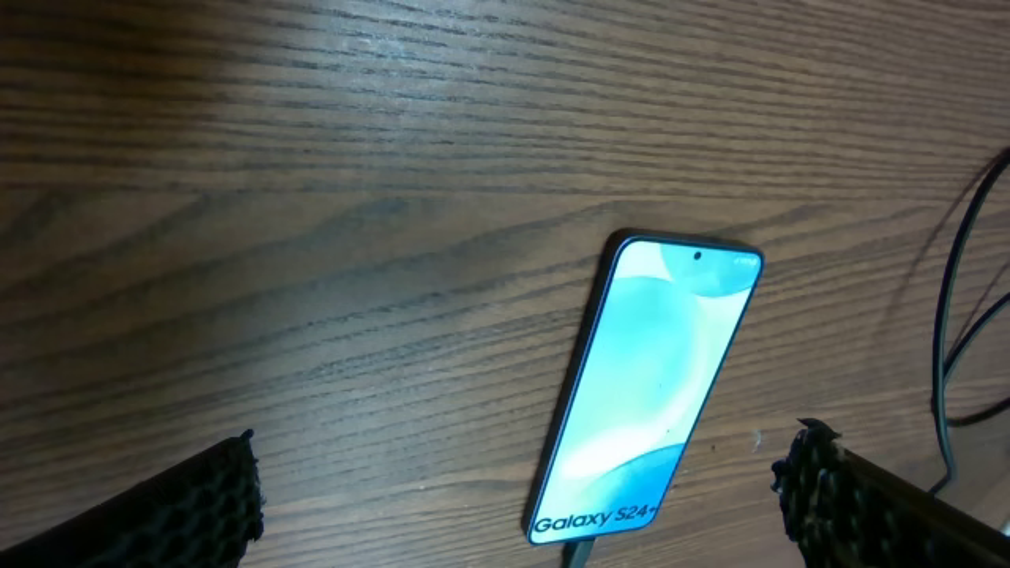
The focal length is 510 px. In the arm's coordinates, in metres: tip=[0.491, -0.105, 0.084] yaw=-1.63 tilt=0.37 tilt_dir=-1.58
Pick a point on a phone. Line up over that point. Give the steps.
Phone: pixel (674, 284)
Where the gripper would land: (407, 279)
Gap right in the picture ≈ 0.104 m
Gap up in the picture ≈ -0.014 m
Picture right, in the arm's axes = (cos(yaw), sin(yaw)) = (cos(-1.63), sin(-1.63)) = (-0.059, -0.998)
Picture up, in the arm's axes = (-sin(yaw), cos(yaw)) = (0.998, -0.059)
Move = gap right · picture right + gap up · picture up = 0.104 · (-0.059, -0.998) + (-0.014) · (0.998, -0.059) = (-0.020, -0.103) m
Target = tip + move = (0.491, -0.105) + (-0.020, -0.103) = (0.471, -0.208) m
Distance to move = √((-0.020)² + (-0.103)²) = 0.105 m
Lined up already (within 0.02 m)? 0.105 ≥ 0.02, so no
